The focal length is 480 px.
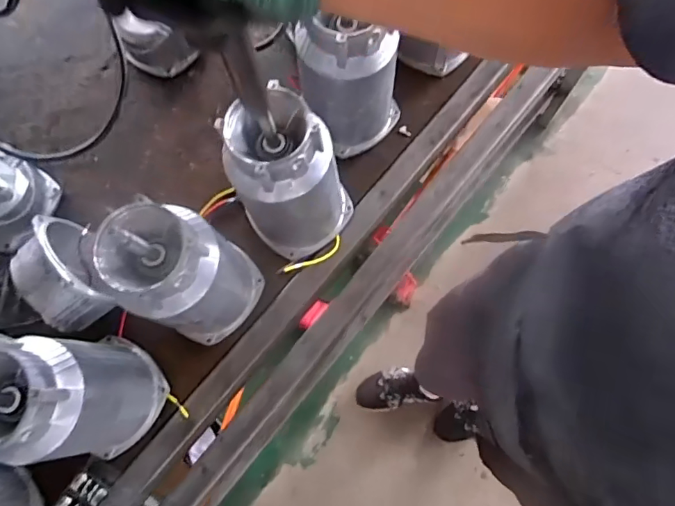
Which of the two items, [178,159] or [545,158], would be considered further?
[545,158]

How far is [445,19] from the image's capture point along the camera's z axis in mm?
339

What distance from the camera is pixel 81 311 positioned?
59.6 centimetres

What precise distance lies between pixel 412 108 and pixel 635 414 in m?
0.550

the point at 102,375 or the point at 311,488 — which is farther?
the point at 311,488

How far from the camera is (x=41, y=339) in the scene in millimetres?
494

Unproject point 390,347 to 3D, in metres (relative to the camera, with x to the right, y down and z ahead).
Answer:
(0.160, 0.284, 1.449)

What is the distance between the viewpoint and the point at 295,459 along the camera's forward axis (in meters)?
1.369

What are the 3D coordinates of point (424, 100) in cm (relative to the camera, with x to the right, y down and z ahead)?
(13.0, -22.8, 72.6)

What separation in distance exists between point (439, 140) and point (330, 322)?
313mm

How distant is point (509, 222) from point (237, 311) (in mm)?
1178

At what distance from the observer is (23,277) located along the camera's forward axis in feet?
1.874

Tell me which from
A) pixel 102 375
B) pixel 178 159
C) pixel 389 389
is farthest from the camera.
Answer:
pixel 389 389

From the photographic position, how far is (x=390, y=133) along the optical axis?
720 millimetres

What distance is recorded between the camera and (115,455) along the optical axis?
0.610 meters

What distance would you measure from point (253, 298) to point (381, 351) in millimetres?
864

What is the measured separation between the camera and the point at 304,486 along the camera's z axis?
4.421ft

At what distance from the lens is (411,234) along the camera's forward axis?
0.694 meters

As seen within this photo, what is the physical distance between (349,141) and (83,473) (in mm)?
548

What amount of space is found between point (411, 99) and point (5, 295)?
64.0 centimetres

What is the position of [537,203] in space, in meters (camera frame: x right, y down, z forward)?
(0.658, -0.161, 1.585)

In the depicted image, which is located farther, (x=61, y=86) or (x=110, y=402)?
(x=61, y=86)

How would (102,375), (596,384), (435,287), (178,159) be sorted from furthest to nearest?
1. (435,287)
2. (178,159)
3. (102,375)
4. (596,384)
